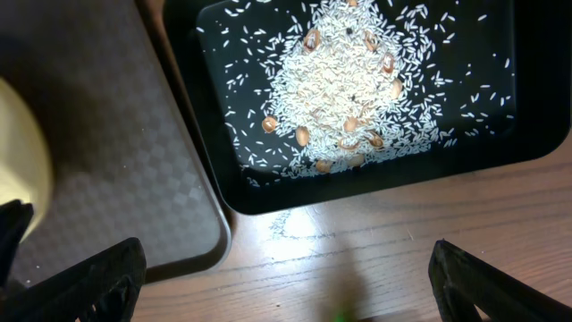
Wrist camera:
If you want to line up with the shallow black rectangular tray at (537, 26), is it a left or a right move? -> right
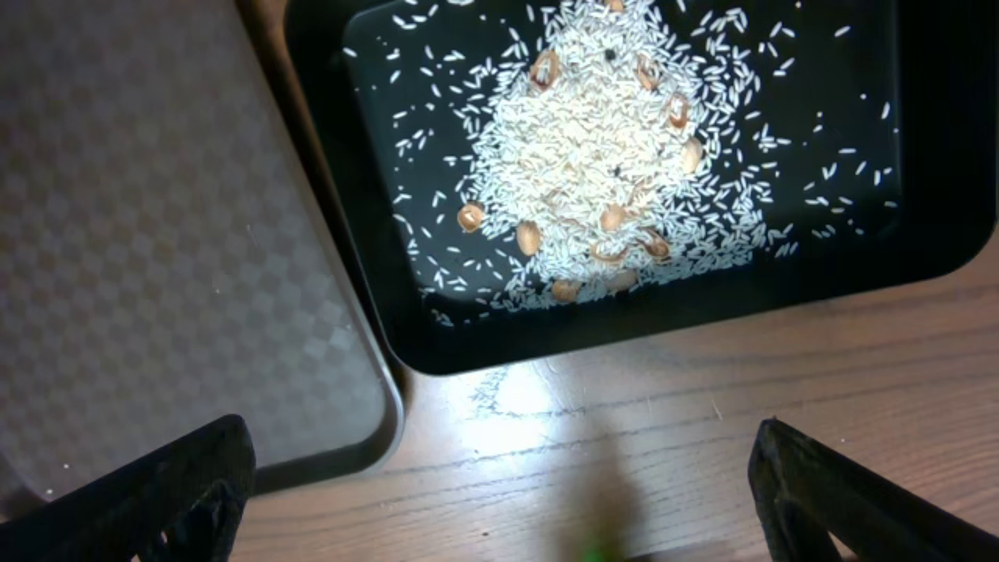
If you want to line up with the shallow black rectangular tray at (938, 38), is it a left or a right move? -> right
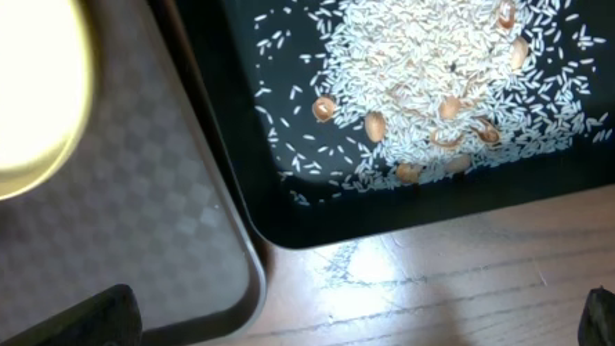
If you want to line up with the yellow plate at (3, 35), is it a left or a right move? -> left
